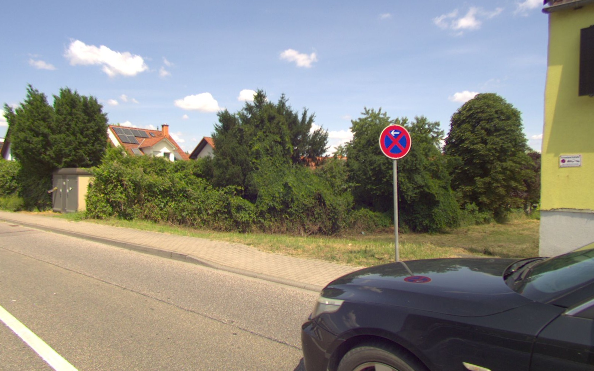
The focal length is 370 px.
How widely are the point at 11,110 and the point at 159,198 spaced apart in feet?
32.3

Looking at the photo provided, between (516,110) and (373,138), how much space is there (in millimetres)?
17451

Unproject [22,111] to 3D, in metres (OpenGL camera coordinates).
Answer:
(-14.99, 3.93, -19.29)

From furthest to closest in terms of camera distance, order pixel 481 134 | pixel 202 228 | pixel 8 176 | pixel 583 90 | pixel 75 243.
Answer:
pixel 481 134, pixel 8 176, pixel 202 228, pixel 75 243, pixel 583 90

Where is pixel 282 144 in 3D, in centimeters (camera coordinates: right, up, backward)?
(-83, 228, -2102)

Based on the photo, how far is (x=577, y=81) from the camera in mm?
6611

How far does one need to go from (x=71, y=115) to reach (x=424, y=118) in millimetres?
26250

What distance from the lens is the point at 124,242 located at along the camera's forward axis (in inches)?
356

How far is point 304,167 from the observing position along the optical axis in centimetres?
2301

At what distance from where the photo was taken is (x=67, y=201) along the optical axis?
17437 millimetres

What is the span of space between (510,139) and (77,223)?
34.8 meters

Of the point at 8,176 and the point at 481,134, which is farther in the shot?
the point at 481,134

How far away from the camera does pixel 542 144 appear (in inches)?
269

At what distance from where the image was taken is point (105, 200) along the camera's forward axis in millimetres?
14709

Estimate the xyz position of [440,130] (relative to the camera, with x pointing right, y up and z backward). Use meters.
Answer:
(11.88, 4.44, -31.67)

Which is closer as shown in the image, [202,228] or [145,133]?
[202,228]

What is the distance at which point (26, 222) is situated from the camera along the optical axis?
47.3ft

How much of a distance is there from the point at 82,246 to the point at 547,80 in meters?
10.8

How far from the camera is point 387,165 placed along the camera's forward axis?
980 inches

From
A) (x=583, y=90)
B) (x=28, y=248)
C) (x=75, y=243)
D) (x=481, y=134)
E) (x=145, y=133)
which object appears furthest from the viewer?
(x=145, y=133)

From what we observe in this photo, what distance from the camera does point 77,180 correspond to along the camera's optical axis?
16866 millimetres

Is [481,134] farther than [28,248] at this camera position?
Yes

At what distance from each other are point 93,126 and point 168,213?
694 centimetres
